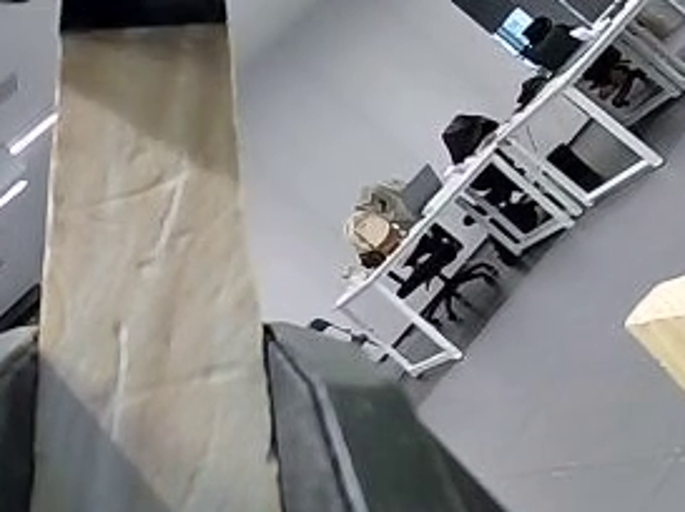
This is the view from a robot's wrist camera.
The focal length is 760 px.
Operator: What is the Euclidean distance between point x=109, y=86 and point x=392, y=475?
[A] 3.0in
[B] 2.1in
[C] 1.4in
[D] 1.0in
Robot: A
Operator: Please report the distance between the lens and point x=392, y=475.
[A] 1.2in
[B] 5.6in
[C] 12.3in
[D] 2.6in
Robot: D
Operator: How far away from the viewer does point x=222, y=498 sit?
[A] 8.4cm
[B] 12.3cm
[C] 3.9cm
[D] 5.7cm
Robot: A
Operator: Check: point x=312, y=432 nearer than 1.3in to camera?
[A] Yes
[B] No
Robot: B
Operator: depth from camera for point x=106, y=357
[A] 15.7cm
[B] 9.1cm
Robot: B
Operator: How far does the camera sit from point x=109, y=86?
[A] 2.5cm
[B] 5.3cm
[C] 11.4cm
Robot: C
